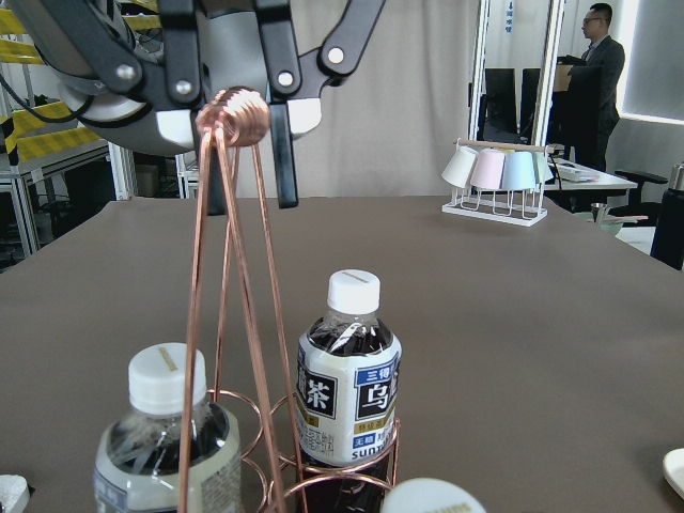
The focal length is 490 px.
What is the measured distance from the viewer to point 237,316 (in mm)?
714

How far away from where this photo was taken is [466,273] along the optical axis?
87.5 centimetres

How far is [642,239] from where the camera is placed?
136.1 centimetres

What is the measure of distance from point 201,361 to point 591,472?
0.377 metres

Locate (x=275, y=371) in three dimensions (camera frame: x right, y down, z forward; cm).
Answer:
(-8.0, 13.7, 58.3)

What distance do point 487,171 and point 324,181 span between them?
934 millimetres

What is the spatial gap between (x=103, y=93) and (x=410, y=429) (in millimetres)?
400

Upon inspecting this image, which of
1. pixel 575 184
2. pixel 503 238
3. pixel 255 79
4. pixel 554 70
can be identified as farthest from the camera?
pixel 575 184

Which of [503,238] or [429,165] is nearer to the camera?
[503,238]

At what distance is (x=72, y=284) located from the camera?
82.9cm

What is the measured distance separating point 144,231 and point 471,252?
28.35 inches

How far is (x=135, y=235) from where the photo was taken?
108.6cm

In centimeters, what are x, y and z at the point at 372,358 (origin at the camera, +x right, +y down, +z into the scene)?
(1.7, 6.1, 28.9)

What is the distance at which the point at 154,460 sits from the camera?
0.668 ft

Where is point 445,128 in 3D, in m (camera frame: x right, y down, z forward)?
(0.401, -0.498, 1.948)

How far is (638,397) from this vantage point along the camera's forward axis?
0.534m

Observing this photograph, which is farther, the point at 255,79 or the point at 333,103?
the point at 333,103

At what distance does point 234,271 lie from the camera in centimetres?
88.5

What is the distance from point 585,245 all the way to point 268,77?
96.4 cm

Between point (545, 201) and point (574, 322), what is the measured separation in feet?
2.479

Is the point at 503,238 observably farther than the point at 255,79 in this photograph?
Yes

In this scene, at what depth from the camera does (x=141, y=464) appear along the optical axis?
0.203m

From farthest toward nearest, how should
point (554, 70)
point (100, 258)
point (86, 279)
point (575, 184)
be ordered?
point (575, 184) → point (554, 70) → point (100, 258) → point (86, 279)
